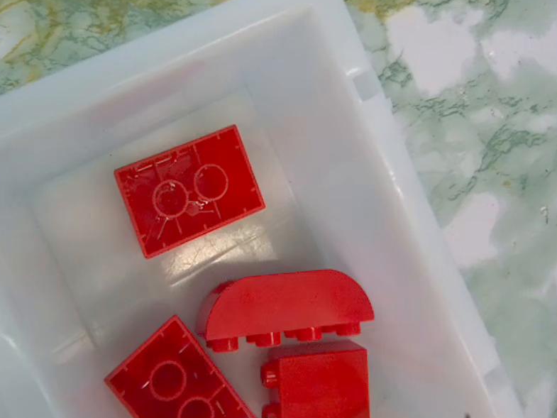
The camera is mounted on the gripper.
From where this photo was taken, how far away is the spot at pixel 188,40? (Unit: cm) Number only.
12.1
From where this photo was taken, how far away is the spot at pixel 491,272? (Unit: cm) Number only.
24.0
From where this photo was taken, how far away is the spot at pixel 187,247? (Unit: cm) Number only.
19.3
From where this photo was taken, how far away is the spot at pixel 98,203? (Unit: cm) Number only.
18.3
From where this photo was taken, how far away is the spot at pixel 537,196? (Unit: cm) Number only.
24.9
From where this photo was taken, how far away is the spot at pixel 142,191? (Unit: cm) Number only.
16.9
